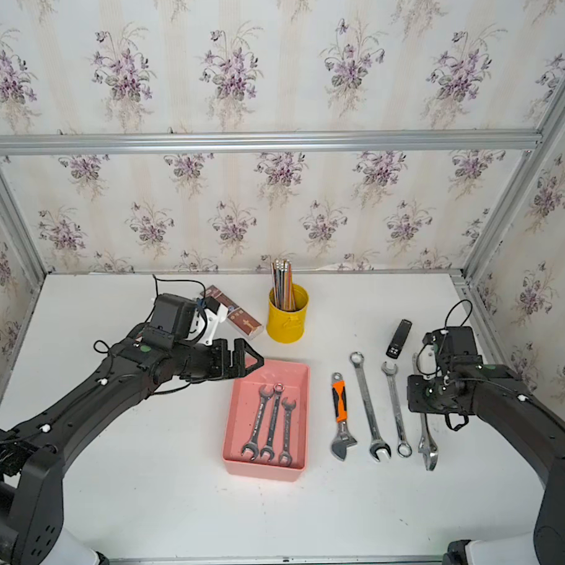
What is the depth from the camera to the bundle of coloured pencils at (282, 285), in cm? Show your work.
Physical size ~ 11.7 cm
Edge pixels: (282, 260), (282, 310)
Size in the image = 310 - 260 = 50 px
Focal length ~ 450 px
Distance from the camera = focal length * physical size / size in the image = 450 * 11.7 / 50 = 105.3 cm
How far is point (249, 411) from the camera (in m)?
0.965
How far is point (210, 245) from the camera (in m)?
1.199
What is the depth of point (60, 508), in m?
0.464
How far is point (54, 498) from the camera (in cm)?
44.8
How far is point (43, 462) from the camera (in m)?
0.435
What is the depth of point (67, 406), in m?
0.512
